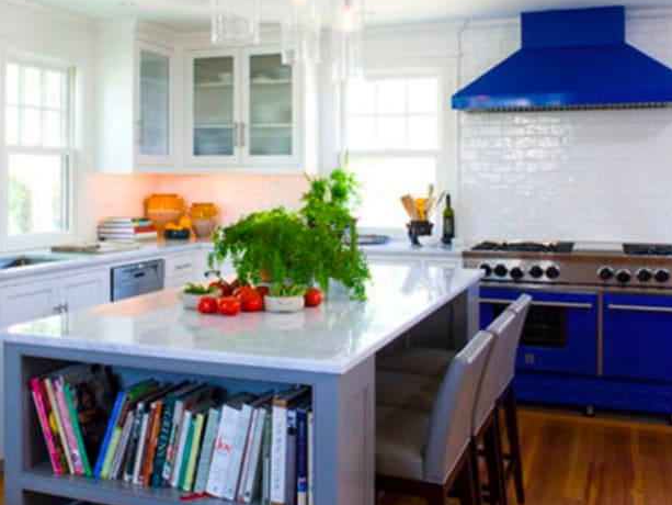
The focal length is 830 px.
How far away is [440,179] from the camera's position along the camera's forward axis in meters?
5.95

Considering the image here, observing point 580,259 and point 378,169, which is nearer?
point 580,259

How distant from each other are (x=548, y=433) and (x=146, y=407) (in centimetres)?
306

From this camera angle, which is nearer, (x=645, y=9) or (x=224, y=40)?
(x=224, y=40)

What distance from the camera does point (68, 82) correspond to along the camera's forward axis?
5.55 meters

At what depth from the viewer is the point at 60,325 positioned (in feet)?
8.13

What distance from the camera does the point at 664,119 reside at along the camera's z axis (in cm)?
545

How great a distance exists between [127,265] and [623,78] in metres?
3.17

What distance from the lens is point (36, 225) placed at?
209 inches

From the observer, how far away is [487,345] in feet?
8.58

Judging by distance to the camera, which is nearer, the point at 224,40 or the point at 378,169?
the point at 224,40

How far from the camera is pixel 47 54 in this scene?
17.2ft

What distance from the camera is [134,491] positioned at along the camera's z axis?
2287 mm

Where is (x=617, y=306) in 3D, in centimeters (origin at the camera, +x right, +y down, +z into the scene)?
(163, 31, 491)

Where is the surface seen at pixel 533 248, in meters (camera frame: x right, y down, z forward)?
(1.22, -0.03, 5.20)

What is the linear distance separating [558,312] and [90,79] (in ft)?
11.3

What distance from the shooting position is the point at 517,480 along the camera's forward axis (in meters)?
3.66

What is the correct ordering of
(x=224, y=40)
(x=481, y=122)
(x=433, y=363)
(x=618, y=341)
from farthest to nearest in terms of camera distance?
(x=481, y=122)
(x=618, y=341)
(x=433, y=363)
(x=224, y=40)

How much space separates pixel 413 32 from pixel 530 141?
1.12 meters

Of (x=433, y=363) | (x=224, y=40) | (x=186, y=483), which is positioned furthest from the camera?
(x=433, y=363)

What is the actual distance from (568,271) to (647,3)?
176cm

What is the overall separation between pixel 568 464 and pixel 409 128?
2.72 m

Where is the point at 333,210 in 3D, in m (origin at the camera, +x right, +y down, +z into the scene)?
(-0.01, -0.15, 2.92)
